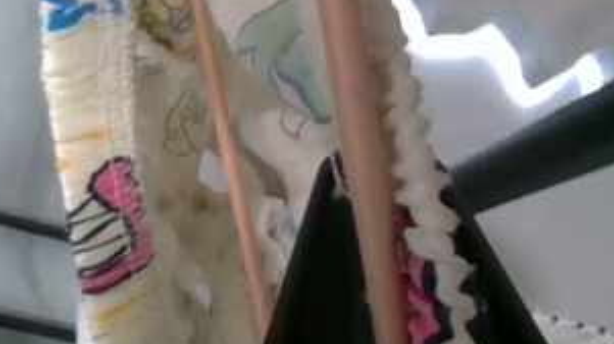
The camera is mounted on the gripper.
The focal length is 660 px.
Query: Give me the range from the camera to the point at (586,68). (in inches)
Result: about 51.6 inches
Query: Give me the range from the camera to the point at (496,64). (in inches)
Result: about 52.8 inches
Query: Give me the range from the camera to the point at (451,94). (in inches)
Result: about 51.4 inches
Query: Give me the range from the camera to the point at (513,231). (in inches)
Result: about 50.0 inches
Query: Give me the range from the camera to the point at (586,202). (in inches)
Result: about 52.3 inches
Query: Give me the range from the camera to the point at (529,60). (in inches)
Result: about 53.2 inches
